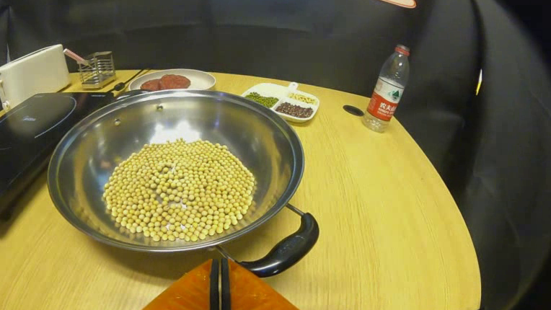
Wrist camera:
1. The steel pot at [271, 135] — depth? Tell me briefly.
The depth at the steel pot at [271, 135] is 0.271 m.
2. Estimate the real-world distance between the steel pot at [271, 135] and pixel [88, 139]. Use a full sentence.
The Euclidean distance from the steel pot at [271, 135] to pixel [88, 139] measures 0.223 m.
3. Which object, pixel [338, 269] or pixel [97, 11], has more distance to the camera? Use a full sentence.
As for pixel [338, 269] and pixel [97, 11], the farther away is pixel [97, 11].
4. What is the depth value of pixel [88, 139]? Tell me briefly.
The camera's distance to pixel [88, 139] comes out to 0.209 m.
